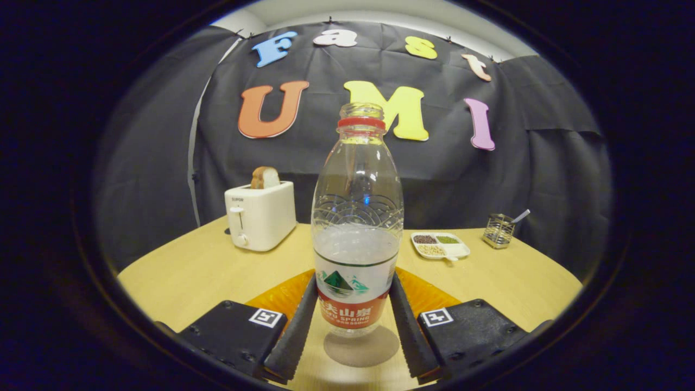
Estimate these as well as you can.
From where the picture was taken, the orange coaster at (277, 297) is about 93 mm away.
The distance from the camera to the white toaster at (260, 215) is 364 mm.
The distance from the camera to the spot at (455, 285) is 268 mm.
